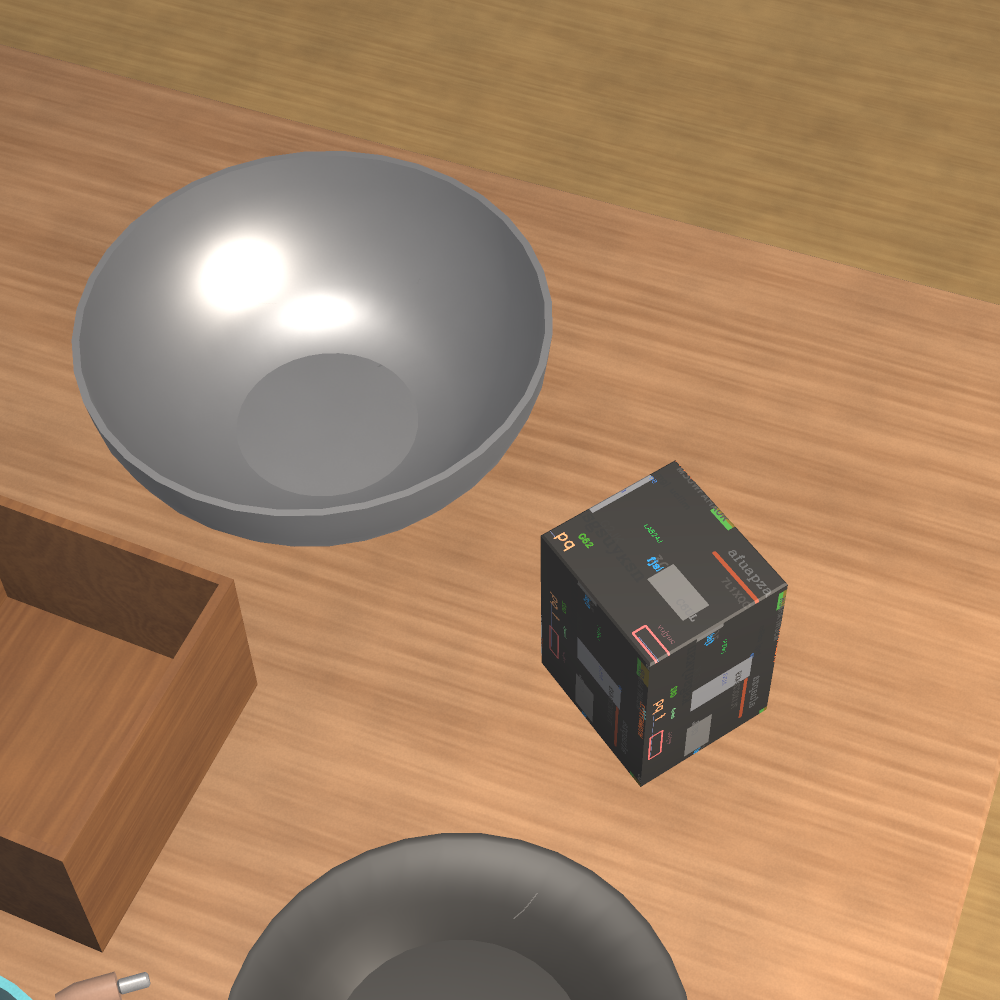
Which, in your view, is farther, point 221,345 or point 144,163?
point 144,163

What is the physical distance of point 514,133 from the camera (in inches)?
74.34

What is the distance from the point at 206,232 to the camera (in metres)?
0.865

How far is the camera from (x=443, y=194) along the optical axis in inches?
33.63

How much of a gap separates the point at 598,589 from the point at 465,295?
206 mm

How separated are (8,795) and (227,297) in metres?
0.240

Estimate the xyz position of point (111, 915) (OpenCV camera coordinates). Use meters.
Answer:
(-0.138, 0.148, 0.719)

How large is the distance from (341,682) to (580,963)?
150mm

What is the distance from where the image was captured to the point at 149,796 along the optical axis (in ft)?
2.353

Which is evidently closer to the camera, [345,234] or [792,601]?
[792,601]

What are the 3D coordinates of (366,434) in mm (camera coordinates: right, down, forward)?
(-56, -28, 853)

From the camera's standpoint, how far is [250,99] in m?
1.922

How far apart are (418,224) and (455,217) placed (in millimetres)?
20

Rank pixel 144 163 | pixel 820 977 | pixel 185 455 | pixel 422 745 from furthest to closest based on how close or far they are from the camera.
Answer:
pixel 144 163, pixel 185 455, pixel 422 745, pixel 820 977

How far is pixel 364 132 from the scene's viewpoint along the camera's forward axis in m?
1.893

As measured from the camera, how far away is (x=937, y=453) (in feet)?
2.775

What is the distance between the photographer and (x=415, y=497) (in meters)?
0.757
